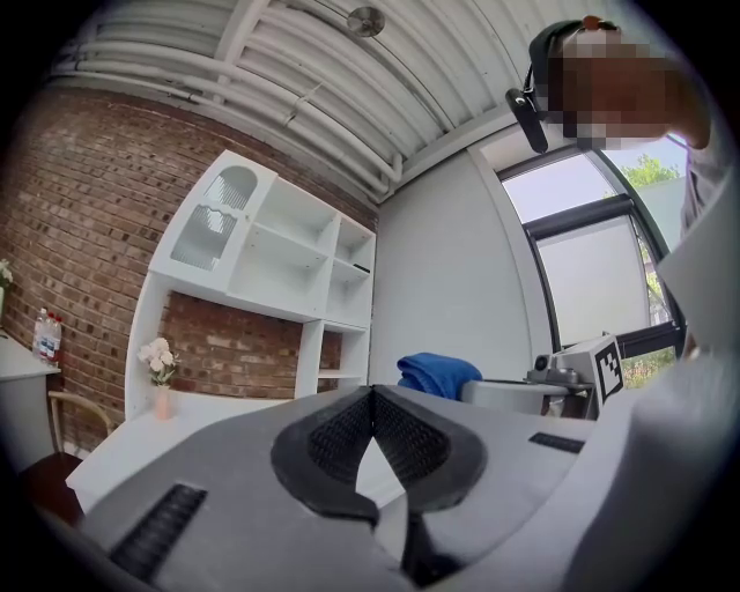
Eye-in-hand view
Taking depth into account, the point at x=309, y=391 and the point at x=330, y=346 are 393mm apart.
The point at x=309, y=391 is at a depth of 710mm.
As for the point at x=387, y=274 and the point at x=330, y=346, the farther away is the point at x=387, y=274.
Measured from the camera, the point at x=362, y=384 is 864mm away.
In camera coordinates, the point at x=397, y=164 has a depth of 1441mm.
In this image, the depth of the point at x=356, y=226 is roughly 1100mm.
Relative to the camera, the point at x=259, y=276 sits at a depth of 840mm.
